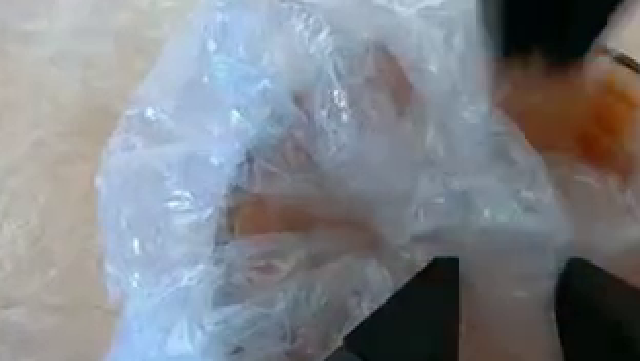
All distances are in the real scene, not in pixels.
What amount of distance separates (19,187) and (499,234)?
0.17 meters

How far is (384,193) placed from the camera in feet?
0.38

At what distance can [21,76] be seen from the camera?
0.24 m

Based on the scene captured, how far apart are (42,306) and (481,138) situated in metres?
0.15

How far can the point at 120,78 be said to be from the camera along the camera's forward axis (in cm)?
24.1

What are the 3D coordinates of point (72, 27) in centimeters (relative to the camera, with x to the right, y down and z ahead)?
(-8.4, -5.3, 25.0)

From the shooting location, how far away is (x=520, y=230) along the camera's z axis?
0.11m

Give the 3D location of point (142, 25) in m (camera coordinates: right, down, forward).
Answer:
(-0.061, -0.055, 0.250)

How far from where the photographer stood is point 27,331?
8.21 inches

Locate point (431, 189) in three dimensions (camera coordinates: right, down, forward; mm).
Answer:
(20, 2, 114)

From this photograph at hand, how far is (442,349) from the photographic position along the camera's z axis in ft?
0.26

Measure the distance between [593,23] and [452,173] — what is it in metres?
0.04

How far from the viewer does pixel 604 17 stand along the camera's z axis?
8.8cm

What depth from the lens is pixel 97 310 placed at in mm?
209

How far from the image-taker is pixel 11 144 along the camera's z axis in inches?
9.13
